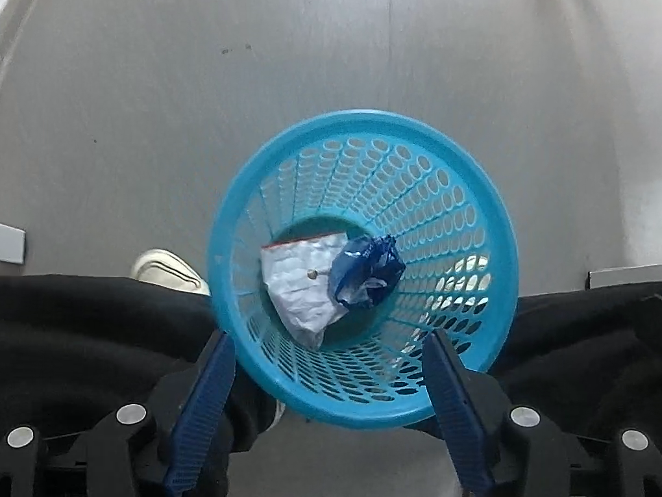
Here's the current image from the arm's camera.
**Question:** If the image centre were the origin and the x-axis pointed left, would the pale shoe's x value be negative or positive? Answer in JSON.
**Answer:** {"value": "positive"}

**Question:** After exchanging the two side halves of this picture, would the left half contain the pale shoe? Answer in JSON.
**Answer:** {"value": "no"}

